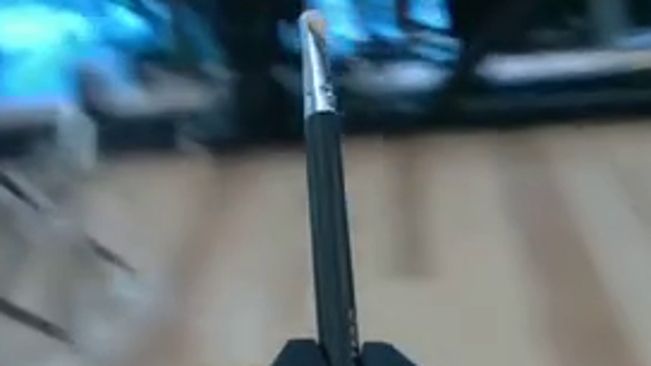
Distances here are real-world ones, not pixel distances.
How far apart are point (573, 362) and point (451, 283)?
0.092 metres

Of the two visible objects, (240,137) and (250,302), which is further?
(240,137)

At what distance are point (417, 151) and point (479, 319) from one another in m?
0.234

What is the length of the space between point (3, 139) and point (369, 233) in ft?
1.313

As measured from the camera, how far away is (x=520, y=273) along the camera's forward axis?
0.441m

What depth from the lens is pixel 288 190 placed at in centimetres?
57.8

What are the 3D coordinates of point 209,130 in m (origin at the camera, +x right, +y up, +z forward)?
(-0.100, 0.044, 0.665)

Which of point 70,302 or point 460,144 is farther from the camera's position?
point 460,144

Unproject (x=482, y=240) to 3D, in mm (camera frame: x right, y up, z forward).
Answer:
(95, -36, 480)

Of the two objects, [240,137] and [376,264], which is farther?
[240,137]

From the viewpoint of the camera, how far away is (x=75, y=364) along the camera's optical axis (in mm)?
402

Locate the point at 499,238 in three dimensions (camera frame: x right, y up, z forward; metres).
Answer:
(0.105, -0.035, 0.481)

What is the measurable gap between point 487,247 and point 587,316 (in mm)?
88

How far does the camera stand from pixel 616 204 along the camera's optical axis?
1.658 ft

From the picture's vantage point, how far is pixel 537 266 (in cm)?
44.7

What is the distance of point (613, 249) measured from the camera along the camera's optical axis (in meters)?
0.456

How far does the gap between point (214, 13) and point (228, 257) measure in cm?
21.3

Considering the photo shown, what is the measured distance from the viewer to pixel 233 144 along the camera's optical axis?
0.654 meters

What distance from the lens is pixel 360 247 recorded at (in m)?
0.489

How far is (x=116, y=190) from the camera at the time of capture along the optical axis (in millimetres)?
613

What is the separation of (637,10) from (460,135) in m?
0.179
